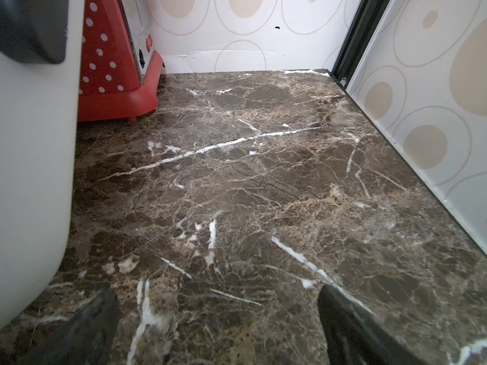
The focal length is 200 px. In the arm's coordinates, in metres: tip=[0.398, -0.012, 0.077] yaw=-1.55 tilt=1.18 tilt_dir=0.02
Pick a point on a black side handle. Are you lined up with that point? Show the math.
Black side handle: pixel (22, 26)
Spot straight below the gripper: (218, 323)
Error right in the picture ~ -0.064 m
Error up in the picture ~ 0.052 m
Picture right, in the arm's axes = (cos(yaw), sin(yaw)) = (cos(-1.55), sin(-1.55)) = (0.021, -1.000)
Picture up, in the arm's axes = (-sin(yaw), cos(yaw)) = (1.000, 0.021)
Move = error right * picture right + error up * picture up = -0.064 * (0.021, -1.000) + 0.052 * (1.000, 0.021) = (0.051, 0.065) m
New position = tip + move = (0.398, -0.012) + (0.051, 0.065) = (0.449, 0.053) m
Length of the move = sqrt(0.051**2 + 0.065**2) = 0.083 m
Lined up (within 0.02 m)? 0.083 >= 0.02, so no
